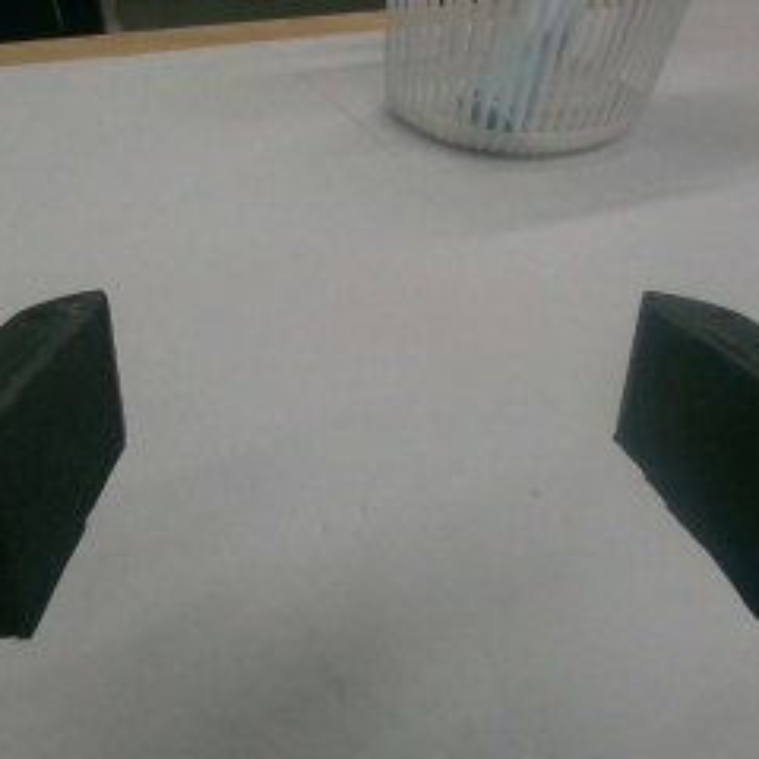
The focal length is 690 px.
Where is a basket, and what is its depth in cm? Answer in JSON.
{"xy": [532, 74], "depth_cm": 27.0}
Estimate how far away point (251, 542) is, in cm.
14.9
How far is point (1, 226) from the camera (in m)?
0.232
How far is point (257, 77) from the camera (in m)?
0.347
